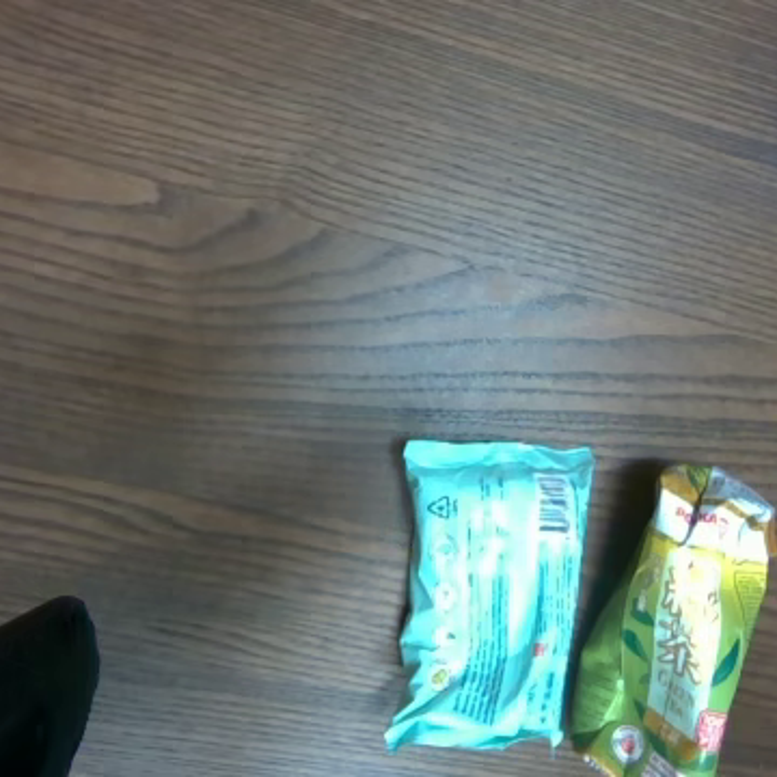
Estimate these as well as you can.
> does the gripper's pointing line pass within 5 cm of the teal packet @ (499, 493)
No
> Would the teal packet remain out ahead of the end effector after it moves 10 cm forward?
Yes
